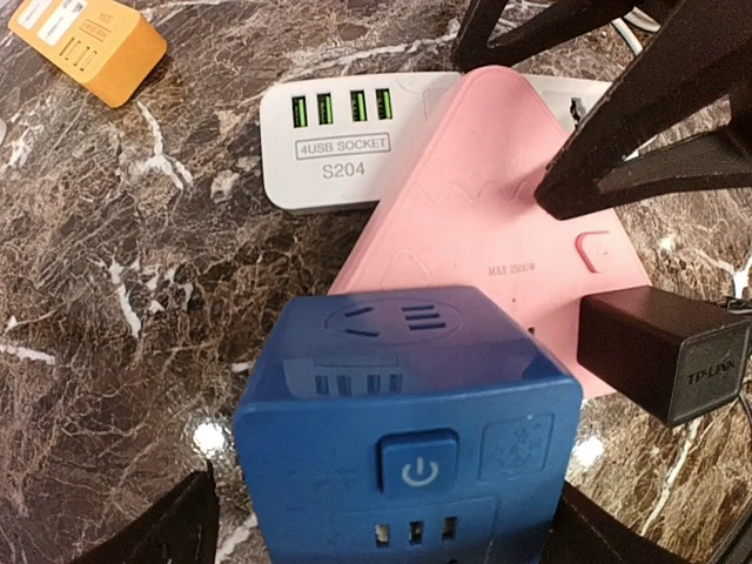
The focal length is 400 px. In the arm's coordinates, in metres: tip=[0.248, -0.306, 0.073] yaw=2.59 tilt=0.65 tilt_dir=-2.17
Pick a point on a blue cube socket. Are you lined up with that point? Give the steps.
Blue cube socket: pixel (405, 422)
Going straight down, the gripper lands at: (375, 497)
Offset right in the image ≈ 0.004 m
Offset up in the image ≈ 0.025 m
Image right, in the arm's axes = (cos(yaw), sin(yaw)) = (cos(2.59), sin(2.59)) = (-0.852, 0.524)
Image up, in the arm's axes = (-sin(yaw), cos(yaw)) = (-0.524, -0.852)
Move = offset right * image right + offset up * image up = 0.004 * (-0.852, 0.524) + 0.025 * (-0.524, -0.852) = (-0.017, -0.019) m
Goal = tip + move = (0.248, -0.306) + (-0.017, -0.019) = (0.231, -0.325) m
Distance to move = sqrt((-0.017)^2 + (-0.019)^2) = 0.025 m
Lined up (within 0.02 m)? 0.025 >= 0.02, so no
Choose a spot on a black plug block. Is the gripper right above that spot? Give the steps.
Black plug block: pixel (672, 351)
Going straight down, the gripper lands at: (375, 497)
Offset right in the image ≈ 0.071 m
Offset up in the image ≈ 0.032 m
Image right, in the arm's axes = (cos(yaw), sin(yaw)) = (cos(2.59), sin(2.59)) = (-0.852, 0.524)
Image up, in the arm's axes = (-sin(yaw), cos(yaw)) = (-0.524, -0.852)
Move = offset right * image right + offset up * image up = 0.071 * (-0.852, 0.524) + 0.032 * (-0.524, -0.852) = (-0.077, 0.010) m
Goal = tip + move = (0.248, -0.306) + (-0.077, 0.010) = (0.171, -0.296) m
Distance to move = sqrt((-0.077)^2 + 0.010^2) = 0.078 m
Lined up (within 0.02 m)? 0.078 >= 0.02, so no
